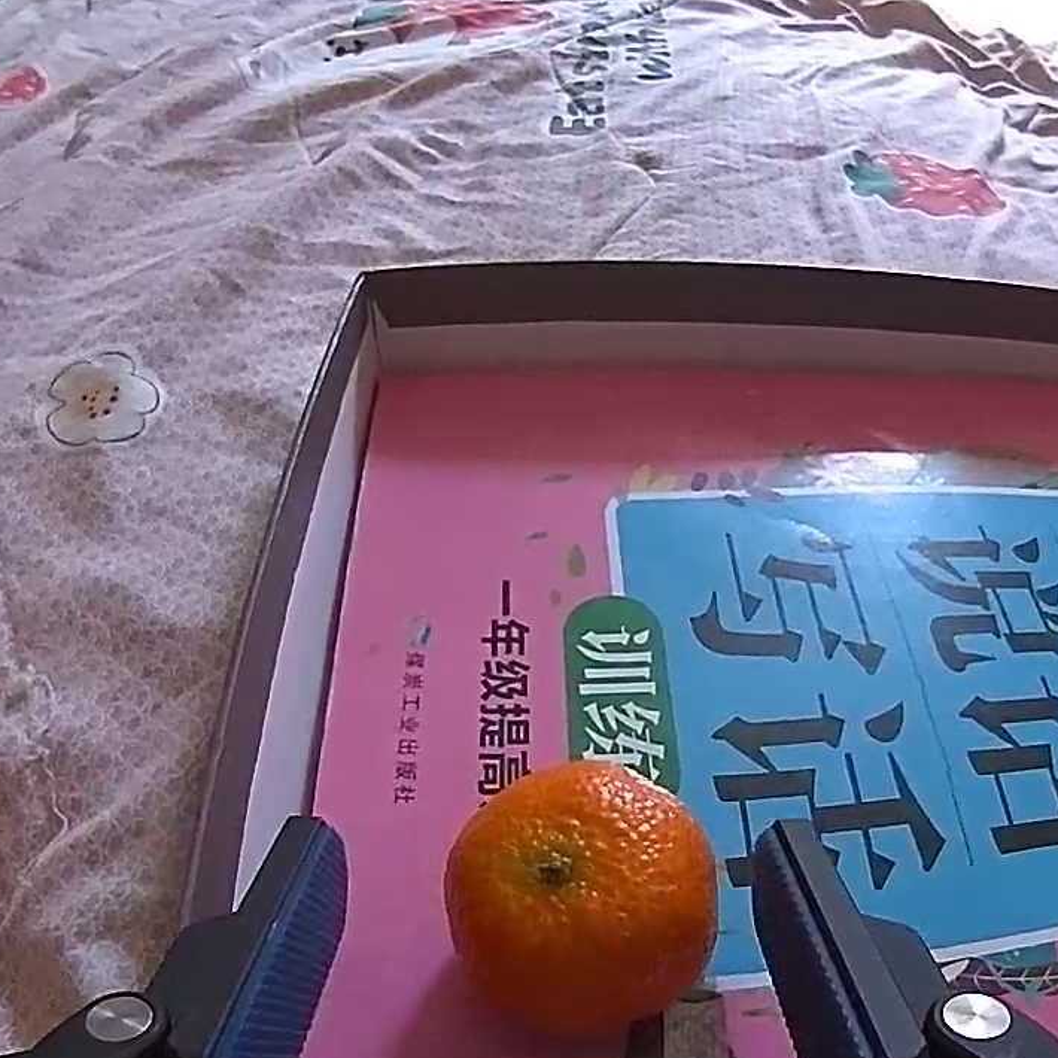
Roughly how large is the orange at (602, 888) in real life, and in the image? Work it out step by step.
True size ~ 3.8 cm
Edge pixels: (458, 951), (708, 843)
Size in pixels = sqrt((708 - 458)**2 + (951 - 843)**2) = 272 px
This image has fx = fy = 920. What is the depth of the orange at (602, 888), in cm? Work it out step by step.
Depth = focal length * true size / size in pixels = 920 * 3.8 / 272 = 12.9 cm
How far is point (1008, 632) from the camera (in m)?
0.182
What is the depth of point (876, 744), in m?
0.165
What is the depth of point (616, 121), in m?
0.345
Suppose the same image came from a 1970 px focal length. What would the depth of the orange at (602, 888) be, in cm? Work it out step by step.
Depth = focal length * true size / size in pixels = 1970 * 3.8 / 272 = 27.5 cm
